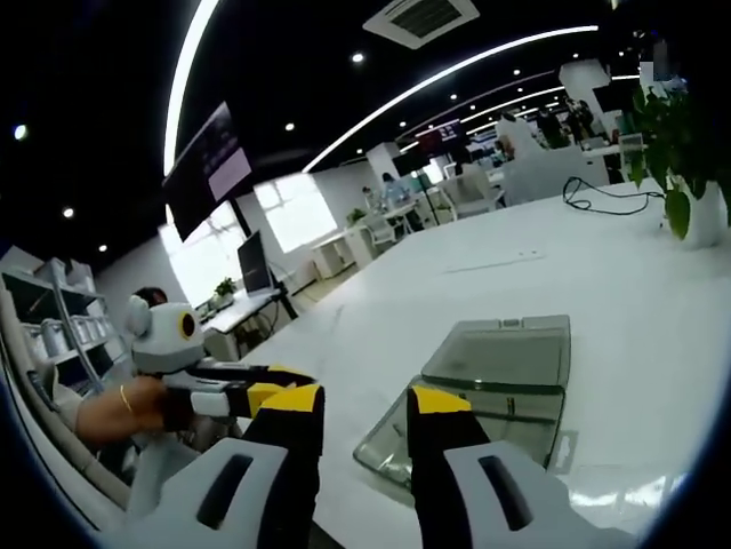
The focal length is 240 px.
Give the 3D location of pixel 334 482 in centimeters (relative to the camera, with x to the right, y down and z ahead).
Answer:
(-3.4, 21.6, 19.1)

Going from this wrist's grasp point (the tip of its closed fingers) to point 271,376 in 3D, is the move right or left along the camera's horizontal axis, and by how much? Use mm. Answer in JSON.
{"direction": "left", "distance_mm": 101}

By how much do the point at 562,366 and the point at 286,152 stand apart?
18.063 ft

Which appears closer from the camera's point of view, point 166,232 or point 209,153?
point 209,153

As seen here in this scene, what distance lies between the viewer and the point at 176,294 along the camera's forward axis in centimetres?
349.4

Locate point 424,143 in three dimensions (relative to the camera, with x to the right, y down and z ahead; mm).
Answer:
(689, -1621, 2483)

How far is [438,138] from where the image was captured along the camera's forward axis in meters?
2.381

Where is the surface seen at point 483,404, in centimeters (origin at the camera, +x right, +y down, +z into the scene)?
(11.7, 12.4, 19.8)

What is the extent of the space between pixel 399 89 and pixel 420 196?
216.5 cm

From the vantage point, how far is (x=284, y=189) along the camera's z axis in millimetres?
5149

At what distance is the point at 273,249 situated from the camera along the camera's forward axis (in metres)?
4.847

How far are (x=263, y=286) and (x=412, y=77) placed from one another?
175.83 inches

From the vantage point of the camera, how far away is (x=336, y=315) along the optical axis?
674 mm

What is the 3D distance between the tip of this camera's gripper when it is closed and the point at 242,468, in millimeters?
90

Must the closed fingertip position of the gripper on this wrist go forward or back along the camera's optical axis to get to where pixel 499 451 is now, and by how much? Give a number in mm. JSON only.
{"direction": "back", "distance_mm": 73}

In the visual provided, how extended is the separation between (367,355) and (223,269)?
4.621m

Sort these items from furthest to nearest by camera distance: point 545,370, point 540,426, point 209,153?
point 209,153 > point 545,370 > point 540,426

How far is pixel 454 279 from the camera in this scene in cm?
53.6

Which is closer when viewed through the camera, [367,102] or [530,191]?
[530,191]

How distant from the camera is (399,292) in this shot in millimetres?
623

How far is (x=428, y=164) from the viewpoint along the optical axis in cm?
330.1

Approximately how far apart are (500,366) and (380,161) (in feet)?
20.346

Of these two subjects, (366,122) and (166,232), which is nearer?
(166,232)

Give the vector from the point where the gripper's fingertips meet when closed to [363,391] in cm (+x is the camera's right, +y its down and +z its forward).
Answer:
(-0.8, 10.0, 20.0)

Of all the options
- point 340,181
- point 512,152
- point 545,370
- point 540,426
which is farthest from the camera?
point 340,181

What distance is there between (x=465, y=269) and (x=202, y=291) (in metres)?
4.678

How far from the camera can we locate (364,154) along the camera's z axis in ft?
19.432
